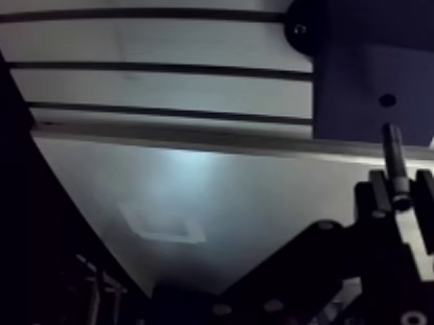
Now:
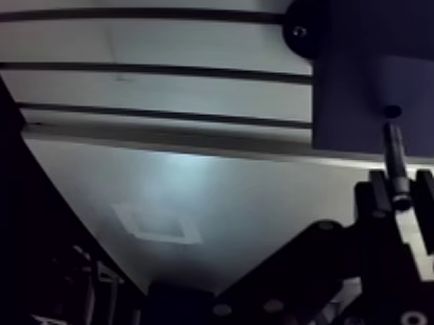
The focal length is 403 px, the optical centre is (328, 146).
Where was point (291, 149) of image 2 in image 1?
[293, 146]
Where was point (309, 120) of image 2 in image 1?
[309, 116]
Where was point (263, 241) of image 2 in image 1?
[265, 240]
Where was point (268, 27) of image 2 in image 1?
[270, 26]
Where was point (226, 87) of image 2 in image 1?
[230, 84]
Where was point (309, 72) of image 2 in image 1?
[309, 69]
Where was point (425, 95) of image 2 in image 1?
[418, 85]
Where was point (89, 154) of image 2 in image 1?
[96, 152]
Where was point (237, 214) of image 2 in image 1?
[241, 212]
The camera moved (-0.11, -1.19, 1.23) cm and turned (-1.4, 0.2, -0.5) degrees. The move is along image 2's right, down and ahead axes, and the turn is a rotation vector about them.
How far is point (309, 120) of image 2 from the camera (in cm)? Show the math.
In image 1: (309, 116)
Lens distortion: small
With the camera's turn undone = (309, 116) rotated by (1.4, -0.2, 0.5) degrees = (308, 106)
Shift in y = 106 - 120 = -14 px
Pixels from centre = 106 - 146 = -40 px
Depth = (focal length * move down - pixels from centre * move ahead) / shift = (403 * (-1.19) - (-40) * 1.23) / (-14) = (-479.57 - (-49.2)) / (-14) = -430.37 / (-14) = 30.7 cm
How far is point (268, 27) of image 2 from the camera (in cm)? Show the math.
In image 1: (270, 26)
Lens distortion: too large to triangulate
Depth by eye ≈ 24.1 cm
